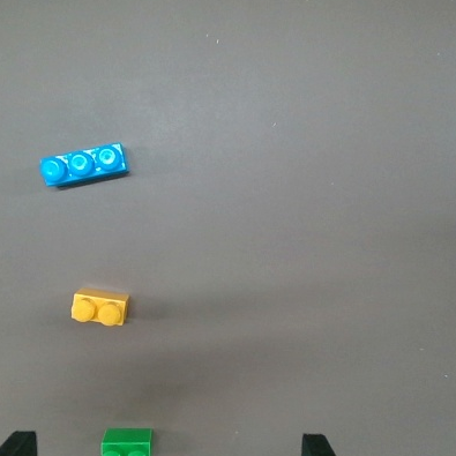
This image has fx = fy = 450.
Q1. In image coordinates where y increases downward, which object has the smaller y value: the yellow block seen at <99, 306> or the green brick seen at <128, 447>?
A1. The yellow block

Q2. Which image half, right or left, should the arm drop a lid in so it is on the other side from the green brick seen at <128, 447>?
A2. Right

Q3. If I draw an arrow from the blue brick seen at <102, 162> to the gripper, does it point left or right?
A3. Right

